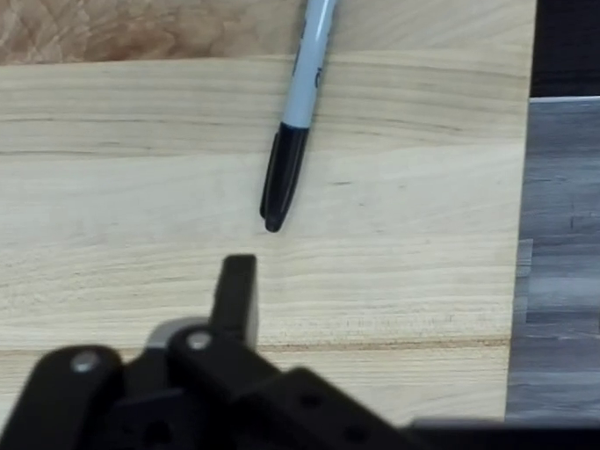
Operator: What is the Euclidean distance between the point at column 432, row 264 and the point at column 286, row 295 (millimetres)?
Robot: 72 mm.
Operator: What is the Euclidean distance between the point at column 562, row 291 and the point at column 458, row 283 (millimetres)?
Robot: 1062 mm.
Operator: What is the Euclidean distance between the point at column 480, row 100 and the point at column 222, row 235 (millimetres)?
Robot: 132 mm.
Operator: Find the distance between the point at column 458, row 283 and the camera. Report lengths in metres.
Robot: 0.309 m.
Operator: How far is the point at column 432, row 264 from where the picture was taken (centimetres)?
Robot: 30.6 cm.
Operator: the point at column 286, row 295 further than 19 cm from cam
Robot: Yes.
